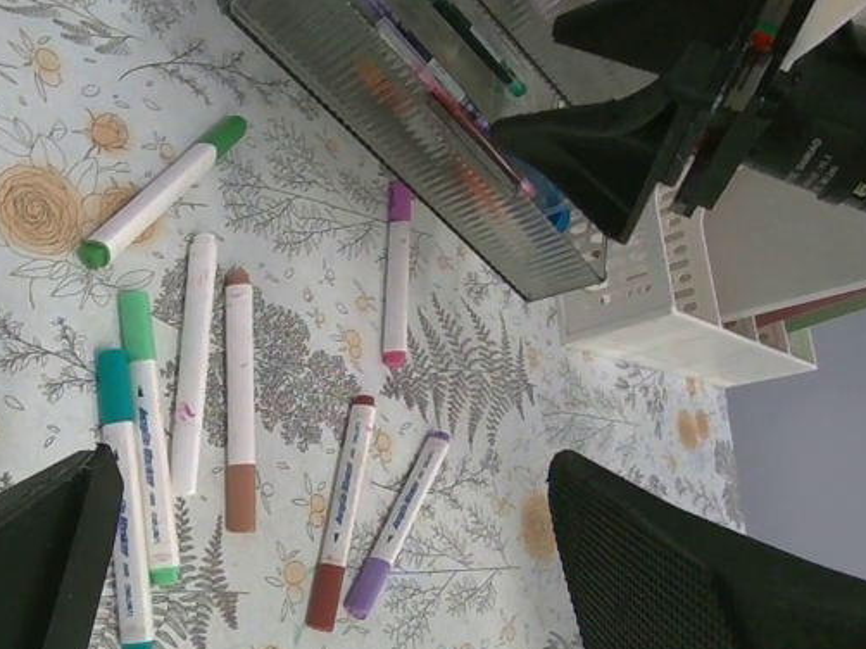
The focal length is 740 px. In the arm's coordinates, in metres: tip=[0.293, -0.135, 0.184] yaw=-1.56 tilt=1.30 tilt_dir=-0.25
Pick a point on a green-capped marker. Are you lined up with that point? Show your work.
Green-capped marker: at (221, 137)
Spot straight below the gripper: (9, 528)
Error right in the image: about 0.072 m
Error up in the image: about 0.198 m
Image right, in the arm's axes = (cos(yaw), sin(yaw)) = (cos(-1.56), sin(-1.56)) = (0.011, -1.000)
Image up, in the arm's axes = (-sin(yaw), cos(yaw)) = (1.000, 0.011)
Move = error right * image right + error up * image up = 0.072 * (0.011, -1.000) + 0.198 * (1.000, 0.011) = (0.199, -0.070) m
New position = tip + move = (0.293, -0.135) + (0.199, -0.070) = (0.492, -0.205) m
Length of the move = sqrt(0.199^2 + (-0.070)^2) = 0.211 m
Lined up (within 0.02 m)? 0.211 >= 0.02, so no
